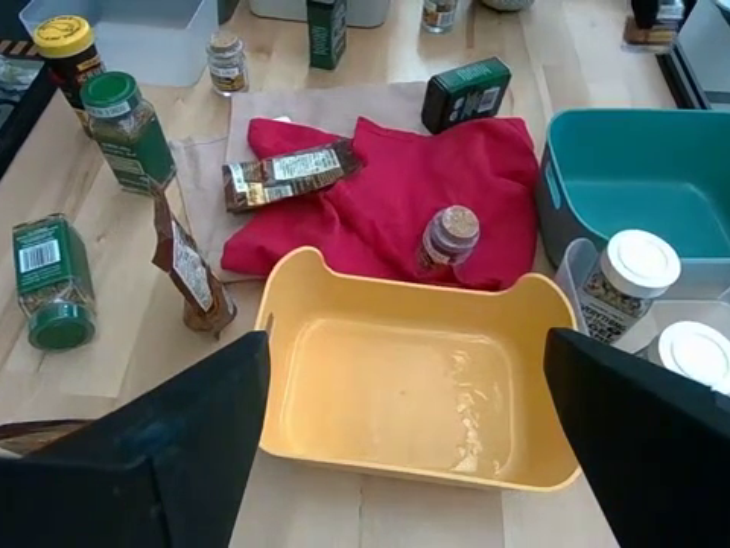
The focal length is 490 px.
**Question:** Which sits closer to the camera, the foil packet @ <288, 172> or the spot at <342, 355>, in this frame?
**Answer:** spot at <342, 355>

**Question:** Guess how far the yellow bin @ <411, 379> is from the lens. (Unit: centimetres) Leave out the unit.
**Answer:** 38.2

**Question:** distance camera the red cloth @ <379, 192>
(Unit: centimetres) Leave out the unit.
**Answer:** 45.5

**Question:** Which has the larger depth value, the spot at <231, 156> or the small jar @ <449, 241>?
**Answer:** spot at <231, 156>

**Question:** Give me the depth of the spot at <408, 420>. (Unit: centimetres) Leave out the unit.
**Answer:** 36.5

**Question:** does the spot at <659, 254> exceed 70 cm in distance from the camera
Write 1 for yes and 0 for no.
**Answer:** 0

